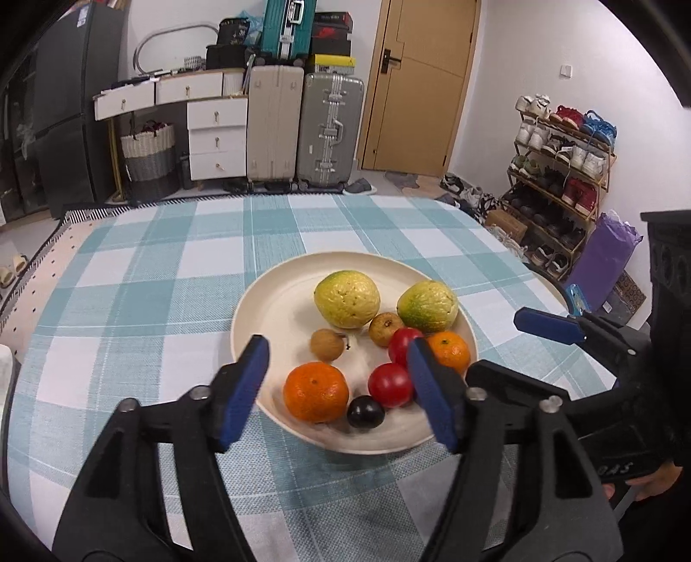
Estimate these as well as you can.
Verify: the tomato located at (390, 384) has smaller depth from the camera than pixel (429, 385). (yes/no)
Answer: no
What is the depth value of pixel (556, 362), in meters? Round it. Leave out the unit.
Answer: 0.26
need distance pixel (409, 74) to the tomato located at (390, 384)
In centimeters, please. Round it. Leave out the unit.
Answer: 253
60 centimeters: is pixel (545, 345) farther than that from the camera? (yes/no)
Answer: no
